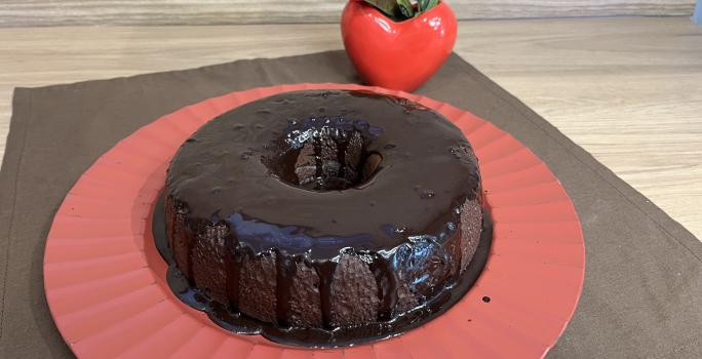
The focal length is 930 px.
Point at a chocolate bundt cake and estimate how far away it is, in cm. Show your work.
Position in the image: (322, 207)
Endpoints: (165, 216), (479, 204)
Apparent span = √((479 − 165)² + (216 − 204)²) = 314 px
Actual span ≈ 20.0 cm
Depth = focal length × actual span / apparent span = 930 × 20.0 / 314 = 59.2 cm
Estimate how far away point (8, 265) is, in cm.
62.1
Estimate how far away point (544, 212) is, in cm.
63.6
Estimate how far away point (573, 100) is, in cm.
85.9
